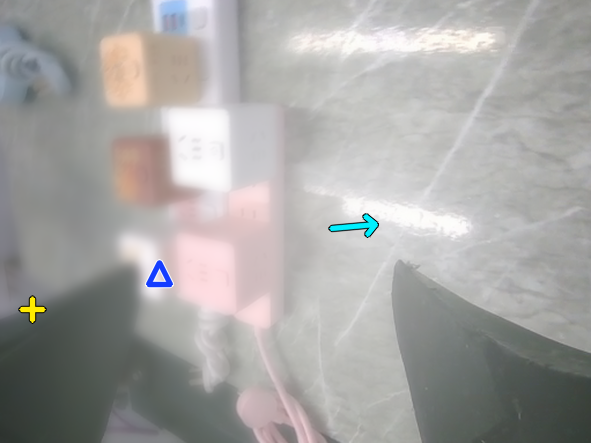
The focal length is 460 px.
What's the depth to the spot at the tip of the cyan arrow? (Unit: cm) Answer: 36.2cm.
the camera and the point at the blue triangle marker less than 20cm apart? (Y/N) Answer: N.
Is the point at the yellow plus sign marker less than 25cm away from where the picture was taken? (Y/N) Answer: Y.
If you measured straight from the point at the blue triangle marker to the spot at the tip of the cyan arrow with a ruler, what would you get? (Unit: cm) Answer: 18.7cm.
